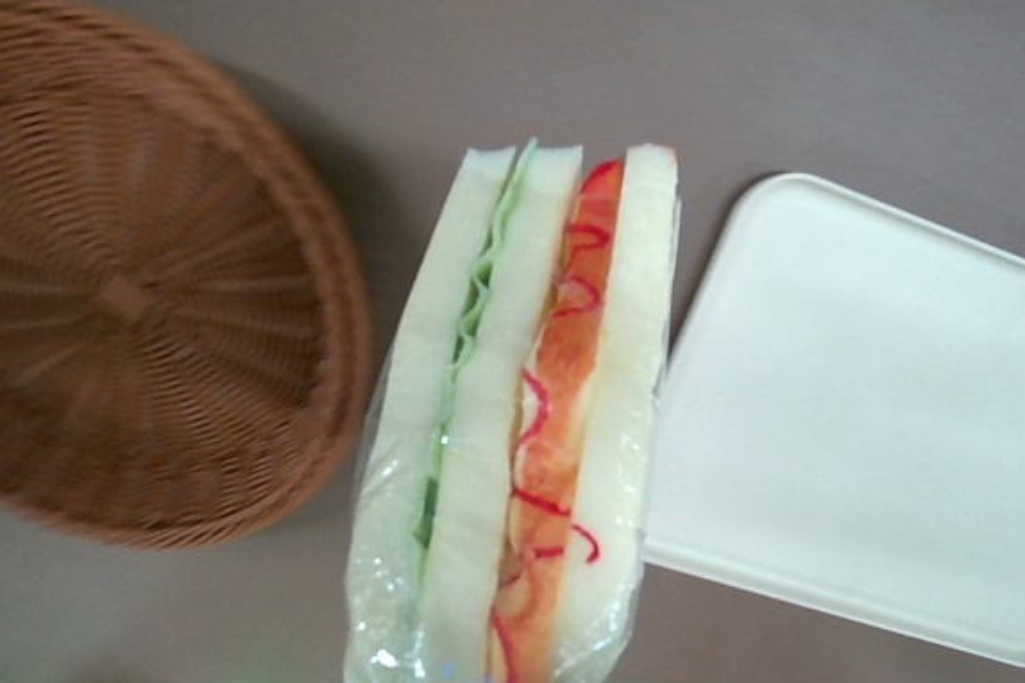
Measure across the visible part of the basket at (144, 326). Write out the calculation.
Real size ≈ 27.3 cm
Edge pixels: (186, 50), (186, 546)
Size in the image = 546 - 50 = 496 px
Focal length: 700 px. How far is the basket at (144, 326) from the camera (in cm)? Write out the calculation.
Depth = focal length · real size / size in the image = 700 · 27.3 / 496 = 38.5 cm
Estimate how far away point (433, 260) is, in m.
0.149
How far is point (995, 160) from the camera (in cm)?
38.1
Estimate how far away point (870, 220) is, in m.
0.392
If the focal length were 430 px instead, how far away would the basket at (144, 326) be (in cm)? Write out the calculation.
Depth = focal length · real size / size in the image = 430 · 27.3 / 496 = 23.7 cm
